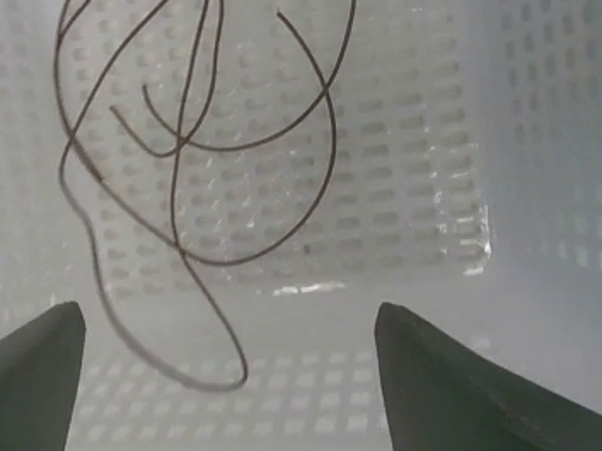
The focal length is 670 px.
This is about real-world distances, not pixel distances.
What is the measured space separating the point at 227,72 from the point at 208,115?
2.0 centimetres

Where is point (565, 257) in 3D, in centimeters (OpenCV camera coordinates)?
(8.8, 1.1, 23.2)

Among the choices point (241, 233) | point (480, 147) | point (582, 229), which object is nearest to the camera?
point (582, 229)

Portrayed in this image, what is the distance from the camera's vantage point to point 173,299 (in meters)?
0.315

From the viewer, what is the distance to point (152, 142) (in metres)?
0.305

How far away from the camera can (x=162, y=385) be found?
25.5cm

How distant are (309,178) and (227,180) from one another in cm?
3.7

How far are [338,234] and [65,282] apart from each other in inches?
5.18

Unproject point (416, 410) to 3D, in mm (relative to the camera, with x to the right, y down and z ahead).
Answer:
(20, 32, 118)

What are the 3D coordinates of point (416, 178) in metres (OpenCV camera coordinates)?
(0.048, -0.019, 0.285)

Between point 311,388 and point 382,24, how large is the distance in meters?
0.150

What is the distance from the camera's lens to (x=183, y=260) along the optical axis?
0.309m

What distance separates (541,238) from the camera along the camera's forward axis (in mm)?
253

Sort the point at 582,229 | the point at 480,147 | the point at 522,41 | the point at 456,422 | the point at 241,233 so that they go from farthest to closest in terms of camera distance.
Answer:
the point at 241,233
the point at 480,147
the point at 522,41
the point at 582,229
the point at 456,422

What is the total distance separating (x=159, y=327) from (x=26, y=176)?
0.096 m

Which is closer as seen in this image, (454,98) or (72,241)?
(454,98)

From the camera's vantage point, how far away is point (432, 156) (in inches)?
11.14

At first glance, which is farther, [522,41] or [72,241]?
[72,241]

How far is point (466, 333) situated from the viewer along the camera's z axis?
0.970ft

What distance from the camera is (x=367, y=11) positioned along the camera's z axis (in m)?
0.282

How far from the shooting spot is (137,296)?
0.319 m

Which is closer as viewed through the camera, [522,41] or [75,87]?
[522,41]

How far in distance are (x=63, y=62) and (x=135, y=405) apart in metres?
0.166
